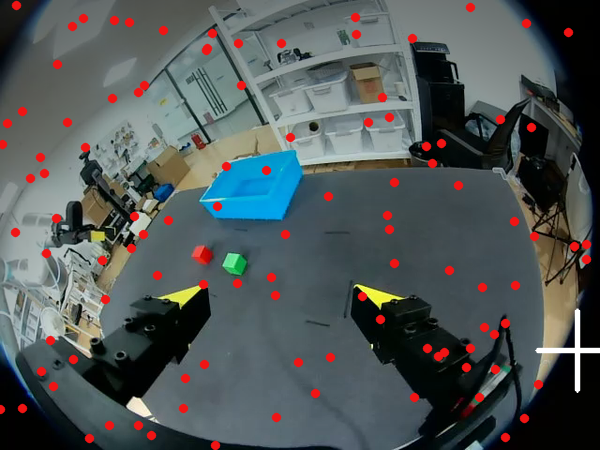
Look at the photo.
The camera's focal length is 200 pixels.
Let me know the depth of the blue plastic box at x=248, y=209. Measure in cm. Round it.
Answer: 42 cm
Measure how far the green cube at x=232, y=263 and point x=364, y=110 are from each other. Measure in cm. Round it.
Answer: 129 cm
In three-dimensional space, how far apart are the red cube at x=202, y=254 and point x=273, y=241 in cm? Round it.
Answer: 16 cm
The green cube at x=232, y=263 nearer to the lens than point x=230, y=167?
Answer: yes
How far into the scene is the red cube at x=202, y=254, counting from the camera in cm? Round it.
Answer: 40 cm
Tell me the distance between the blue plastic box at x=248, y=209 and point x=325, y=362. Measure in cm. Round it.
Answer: 33 cm
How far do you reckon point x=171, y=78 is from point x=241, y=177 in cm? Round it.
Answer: 427 cm
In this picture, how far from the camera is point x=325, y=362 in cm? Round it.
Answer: 20 cm
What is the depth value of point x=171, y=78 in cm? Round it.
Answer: 281 cm
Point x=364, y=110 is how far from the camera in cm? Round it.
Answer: 113 cm
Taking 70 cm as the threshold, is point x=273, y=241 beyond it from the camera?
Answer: no
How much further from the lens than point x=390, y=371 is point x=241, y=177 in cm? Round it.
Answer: 42 cm
